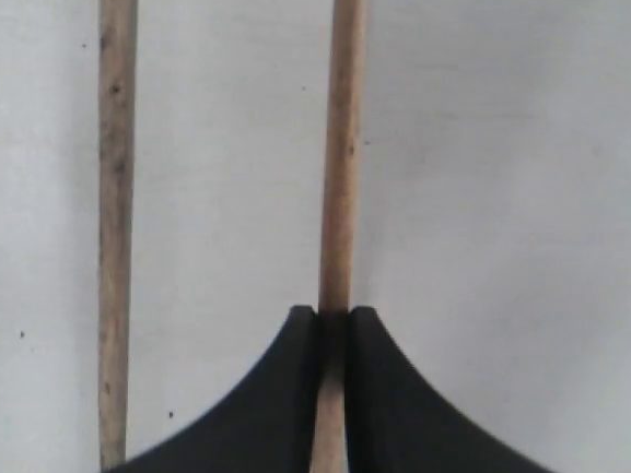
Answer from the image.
**Question:** Calculate the distance from the point at (482, 143) to the point at (211, 259). [centimetres]
**Answer:** 8.0 cm.

**Question:** What's the camera depth reading for the point at (442, 312), in centimetres?
**Answer:** 16.8 cm.

**Question:** Is distance camera to the point at (482, 143) smaller than 20 cm?
**Answer:** Yes.

**Question:** Please tell me the depth of the point at (245, 16) as seen from the camera. [centimetres]
**Answer:** 11.9 cm.

**Question:** Estimate how far the point at (307, 413) lies from the point at (442, 312) in the physical scene. [centimetres]
**Answer:** 10.1 cm.

**Question:** Check: the point at (211, 259) nearer than 20 cm to camera?
**Answer:** Yes.

